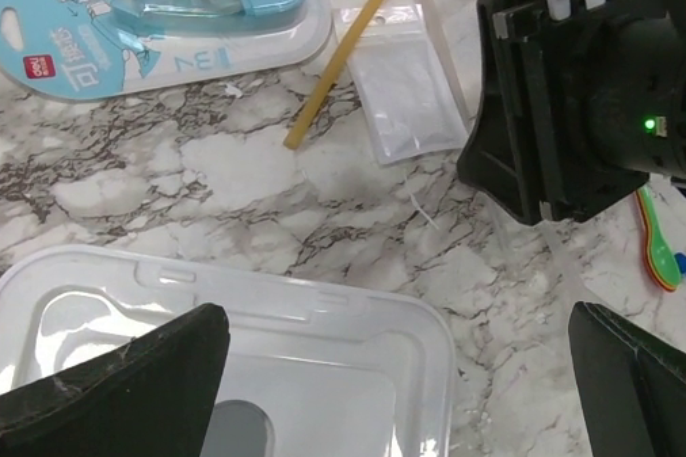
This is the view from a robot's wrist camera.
Tell me the sideways distance I'd have to cover to line up with the white lid located at x=342, y=358. I need it in centimeters. A rough figure will do. Count right as positive.
Answer: -4
What's the along-axis gap between the gripper tips and the white lid located at x=342, y=358 (centimeters)? A rough figure will do.
Answer: 6
